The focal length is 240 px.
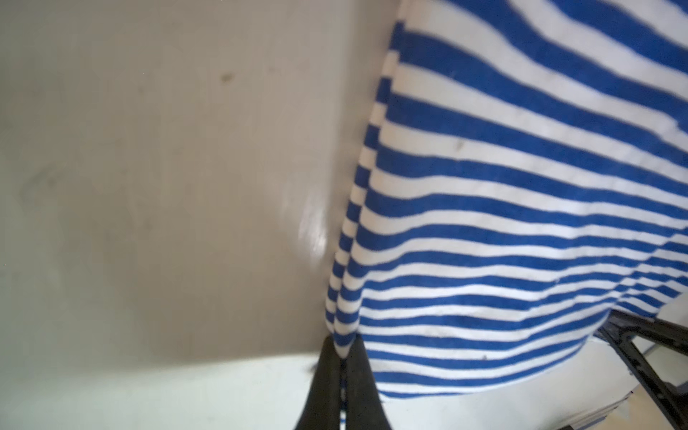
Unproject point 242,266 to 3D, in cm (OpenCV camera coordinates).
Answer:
(-3.0, 1.4, 7.1)

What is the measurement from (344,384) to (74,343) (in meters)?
0.08

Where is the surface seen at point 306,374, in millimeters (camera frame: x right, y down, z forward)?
(-16, 65, 104)

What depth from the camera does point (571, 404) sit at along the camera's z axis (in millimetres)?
306

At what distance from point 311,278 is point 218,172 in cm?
4.3

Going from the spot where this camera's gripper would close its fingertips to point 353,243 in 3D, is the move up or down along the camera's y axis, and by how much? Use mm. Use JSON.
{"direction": "up", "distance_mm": 42}

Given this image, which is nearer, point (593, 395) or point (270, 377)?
point (270, 377)

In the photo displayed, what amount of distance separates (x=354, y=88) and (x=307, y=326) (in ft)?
0.25

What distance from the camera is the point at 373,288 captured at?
84mm

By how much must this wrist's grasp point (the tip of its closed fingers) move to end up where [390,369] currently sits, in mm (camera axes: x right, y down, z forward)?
(22, 16, 16)

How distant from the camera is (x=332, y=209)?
71mm

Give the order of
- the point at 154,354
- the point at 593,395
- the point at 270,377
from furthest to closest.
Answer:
the point at 593,395 → the point at 270,377 → the point at 154,354

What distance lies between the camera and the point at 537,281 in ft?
0.33

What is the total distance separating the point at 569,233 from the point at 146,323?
143 mm

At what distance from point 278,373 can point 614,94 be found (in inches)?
5.32

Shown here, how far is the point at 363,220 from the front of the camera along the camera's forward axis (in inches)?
2.75

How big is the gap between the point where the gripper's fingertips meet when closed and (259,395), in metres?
0.04

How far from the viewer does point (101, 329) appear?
0.217 feet

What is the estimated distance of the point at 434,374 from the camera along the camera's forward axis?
121 mm

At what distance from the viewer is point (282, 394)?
10.5 centimetres

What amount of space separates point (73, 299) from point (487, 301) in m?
0.14

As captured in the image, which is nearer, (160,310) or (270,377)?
(160,310)

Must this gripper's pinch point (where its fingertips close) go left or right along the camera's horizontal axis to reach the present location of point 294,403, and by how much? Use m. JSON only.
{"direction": "left", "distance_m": 0.022}

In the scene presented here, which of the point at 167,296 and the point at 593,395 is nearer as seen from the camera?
the point at 167,296

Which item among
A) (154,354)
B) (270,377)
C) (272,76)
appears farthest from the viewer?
(270,377)

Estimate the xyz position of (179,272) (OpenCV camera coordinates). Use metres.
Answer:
(-0.045, 0.015, 0.065)

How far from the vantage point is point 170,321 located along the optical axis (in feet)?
0.23
